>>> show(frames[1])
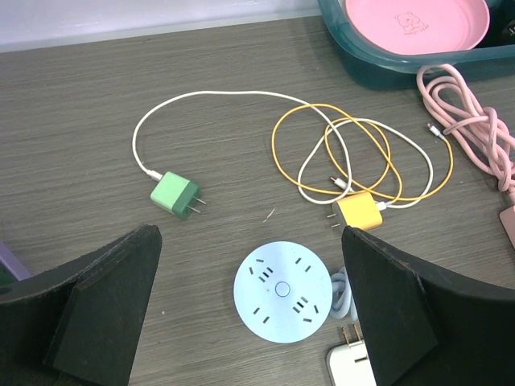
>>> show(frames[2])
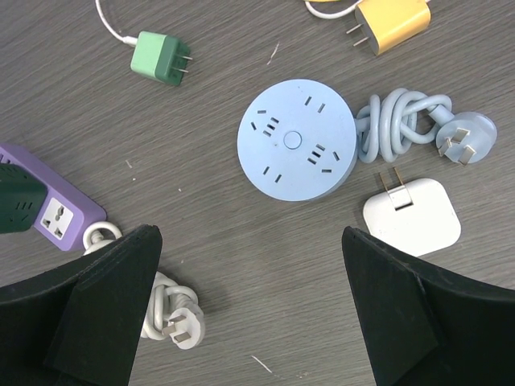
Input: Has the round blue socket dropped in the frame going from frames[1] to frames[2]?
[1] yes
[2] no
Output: 2
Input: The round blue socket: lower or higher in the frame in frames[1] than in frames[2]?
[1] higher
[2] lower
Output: 2
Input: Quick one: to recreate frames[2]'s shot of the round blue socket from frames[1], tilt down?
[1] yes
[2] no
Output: 1
